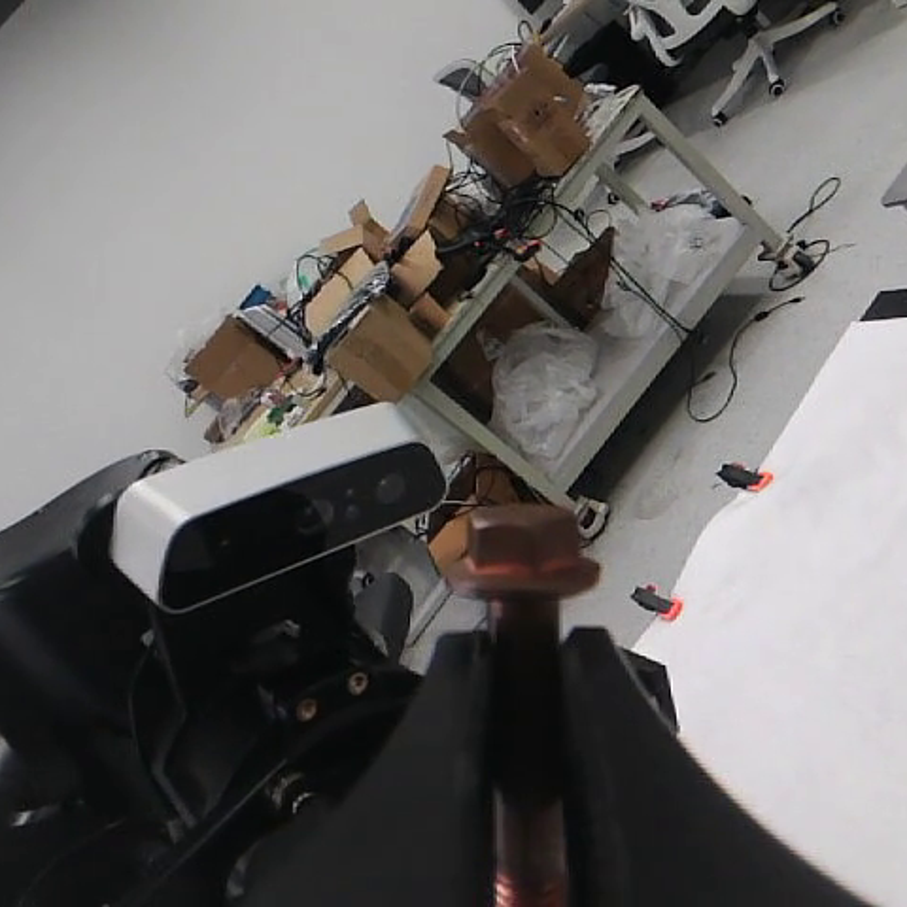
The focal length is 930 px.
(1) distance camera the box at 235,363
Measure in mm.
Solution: That's 3214 millimetres.
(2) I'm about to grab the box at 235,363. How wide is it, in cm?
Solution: Around 22.6 centimetres across.
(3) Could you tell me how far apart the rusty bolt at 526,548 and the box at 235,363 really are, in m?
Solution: Close to 3.259 metres.
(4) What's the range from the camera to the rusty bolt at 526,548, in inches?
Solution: Around 4.2 inches.
